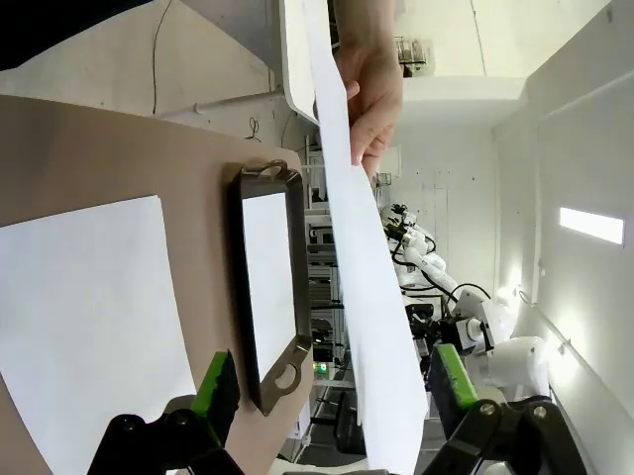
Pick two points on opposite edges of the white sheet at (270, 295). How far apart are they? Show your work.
Actual span: about 29.0 cm
Edges: (263, 196), (276, 360)
Apparent span = sqrt((276 - 263)^2 + (360 - 196)^2) = 165 px
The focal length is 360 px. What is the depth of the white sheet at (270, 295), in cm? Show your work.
Distance from the camera = focal length * actual span / apparent span = 360 * 29.0 / 165 = 63.3 cm
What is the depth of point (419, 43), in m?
3.685
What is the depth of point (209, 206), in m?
0.431
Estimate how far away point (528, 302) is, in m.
3.657
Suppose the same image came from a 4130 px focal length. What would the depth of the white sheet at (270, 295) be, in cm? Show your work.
Distance from the camera = focal length * actual span / apparent span = 4130 * 29.0 / 165 = 725.9 cm
